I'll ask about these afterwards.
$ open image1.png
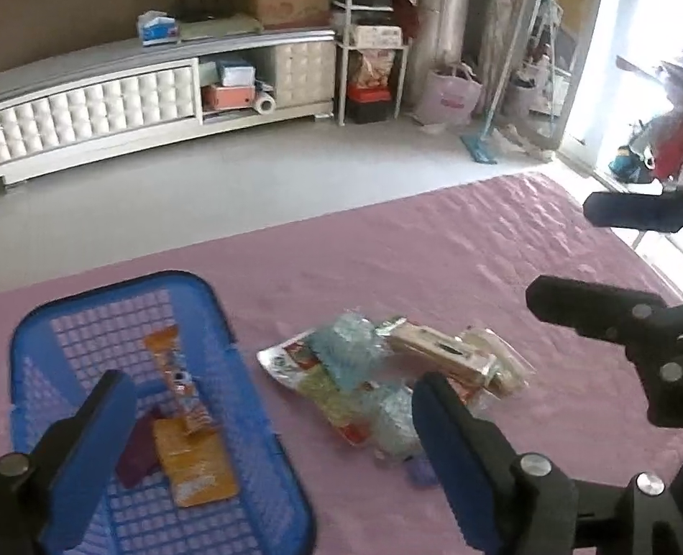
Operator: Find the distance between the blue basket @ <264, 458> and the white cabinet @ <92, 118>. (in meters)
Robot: Best guess: 1.507 m.
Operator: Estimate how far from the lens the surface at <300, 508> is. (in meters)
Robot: About 0.234 m.
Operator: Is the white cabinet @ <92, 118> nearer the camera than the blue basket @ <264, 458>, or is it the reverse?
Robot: The blue basket is closer to the camera.
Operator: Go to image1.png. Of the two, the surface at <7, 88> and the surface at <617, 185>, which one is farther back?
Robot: Probably the surface at <617, 185>.
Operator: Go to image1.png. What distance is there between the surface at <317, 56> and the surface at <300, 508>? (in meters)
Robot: Roughly 1.735 m.
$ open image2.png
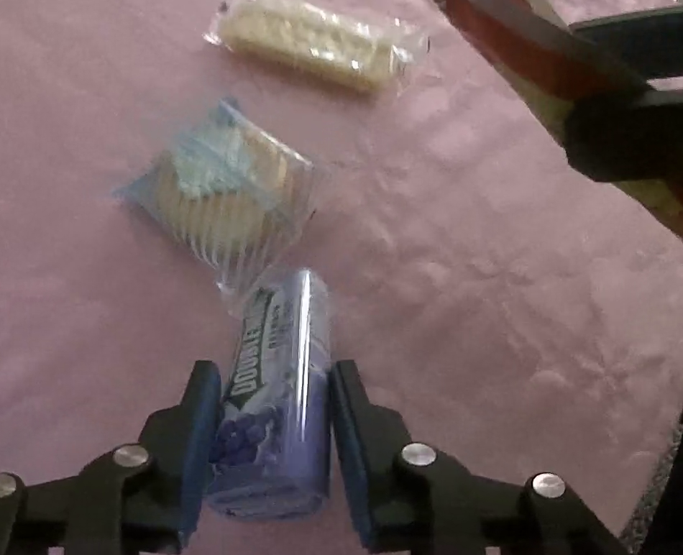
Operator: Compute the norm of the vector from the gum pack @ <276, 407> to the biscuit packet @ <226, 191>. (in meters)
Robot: approx 0.081 m
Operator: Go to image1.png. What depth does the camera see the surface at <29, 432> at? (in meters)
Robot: That's 0.241 m.
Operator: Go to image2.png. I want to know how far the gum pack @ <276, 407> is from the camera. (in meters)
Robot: The gum pack @ <276, 407> sits about 0.104 m away.
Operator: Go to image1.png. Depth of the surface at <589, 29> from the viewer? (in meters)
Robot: It's roughly 1.482 m from the lens.
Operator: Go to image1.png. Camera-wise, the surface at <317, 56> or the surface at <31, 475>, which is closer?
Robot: The surface at <31, 475> is in front.
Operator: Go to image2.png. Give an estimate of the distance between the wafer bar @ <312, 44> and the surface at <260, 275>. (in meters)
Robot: It comes to 0.112 m.
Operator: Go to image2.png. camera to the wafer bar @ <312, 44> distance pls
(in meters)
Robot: It's about 0.185 m away.
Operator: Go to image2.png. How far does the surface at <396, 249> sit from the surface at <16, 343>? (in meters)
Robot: It comes to 0.160 m.
